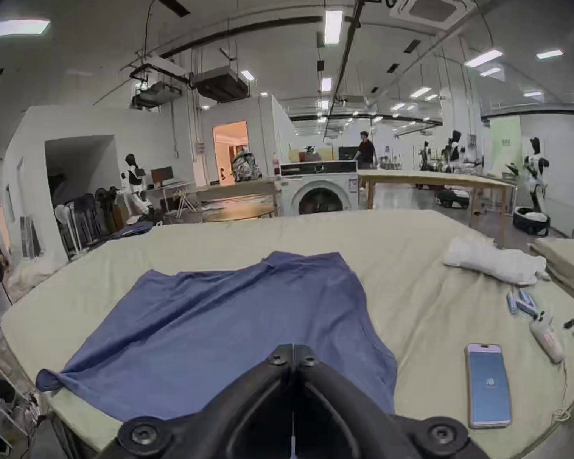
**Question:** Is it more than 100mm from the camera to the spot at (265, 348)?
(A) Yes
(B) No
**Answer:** (A) Yes

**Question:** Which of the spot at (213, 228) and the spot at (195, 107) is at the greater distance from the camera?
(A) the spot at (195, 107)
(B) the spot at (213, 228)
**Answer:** (A) the spot at (195, 107)

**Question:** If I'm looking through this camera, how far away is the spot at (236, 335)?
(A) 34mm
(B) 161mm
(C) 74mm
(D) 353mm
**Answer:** (D) 353mm

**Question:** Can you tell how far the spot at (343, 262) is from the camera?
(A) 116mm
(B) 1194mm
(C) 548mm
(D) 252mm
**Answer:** (C) 548mm

